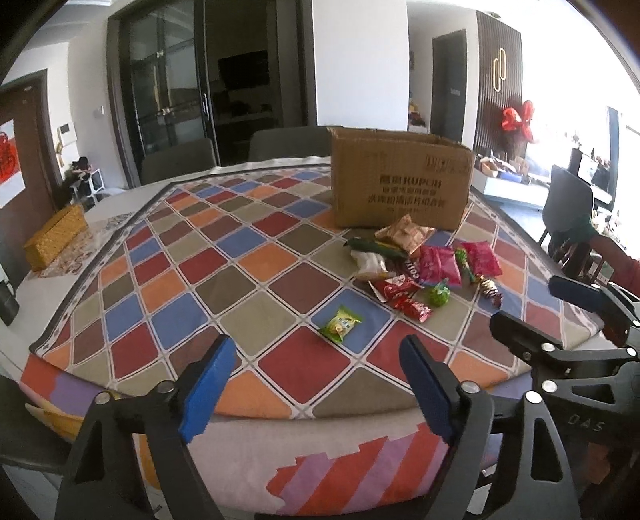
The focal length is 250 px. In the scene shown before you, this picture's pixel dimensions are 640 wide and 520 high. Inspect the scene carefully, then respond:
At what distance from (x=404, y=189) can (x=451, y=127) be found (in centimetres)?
345.4

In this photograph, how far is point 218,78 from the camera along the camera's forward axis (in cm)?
250.0

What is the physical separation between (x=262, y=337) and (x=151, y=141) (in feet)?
6.649

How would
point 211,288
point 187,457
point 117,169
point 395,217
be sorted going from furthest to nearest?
point 117,169
point 395,217
point 211,288
point 187,457

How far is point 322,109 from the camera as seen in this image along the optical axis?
1.286 metres

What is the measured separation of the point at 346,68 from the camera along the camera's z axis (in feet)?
3.629

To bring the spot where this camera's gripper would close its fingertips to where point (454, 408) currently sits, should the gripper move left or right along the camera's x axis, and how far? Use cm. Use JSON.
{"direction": "right", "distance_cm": 4.4}

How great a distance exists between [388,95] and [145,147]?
1.851m

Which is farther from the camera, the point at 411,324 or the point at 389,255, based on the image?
the point at 389,255

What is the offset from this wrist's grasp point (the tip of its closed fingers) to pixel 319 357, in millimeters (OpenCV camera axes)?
(2, 47, 98)

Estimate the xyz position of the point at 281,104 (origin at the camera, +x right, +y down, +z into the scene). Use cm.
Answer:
(-25.5, -118.8, 143.6)

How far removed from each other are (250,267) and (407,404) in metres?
0.264

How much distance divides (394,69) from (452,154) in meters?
1.378

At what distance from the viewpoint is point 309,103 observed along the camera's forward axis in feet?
4.131

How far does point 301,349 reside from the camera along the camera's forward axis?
0.236 meters

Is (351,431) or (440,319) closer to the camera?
(351,431)

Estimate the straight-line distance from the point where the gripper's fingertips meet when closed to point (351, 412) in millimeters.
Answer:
101

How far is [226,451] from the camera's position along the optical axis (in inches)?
6.02

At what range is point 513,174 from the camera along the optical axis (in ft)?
5.850

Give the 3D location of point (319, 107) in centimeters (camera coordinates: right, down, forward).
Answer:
(1.4, -101.6, 128.0)

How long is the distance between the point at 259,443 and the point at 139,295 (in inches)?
11.16

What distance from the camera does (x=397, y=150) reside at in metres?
0.310

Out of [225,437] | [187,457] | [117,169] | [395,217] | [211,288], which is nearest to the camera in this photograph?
[187,457]

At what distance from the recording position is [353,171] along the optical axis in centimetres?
33.6

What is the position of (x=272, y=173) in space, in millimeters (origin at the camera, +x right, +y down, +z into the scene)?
(-132, -289, 674)

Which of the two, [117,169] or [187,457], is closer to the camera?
[187,457]

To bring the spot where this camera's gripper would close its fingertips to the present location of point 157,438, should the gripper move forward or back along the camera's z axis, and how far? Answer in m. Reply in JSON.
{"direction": "back", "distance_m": 0.084}
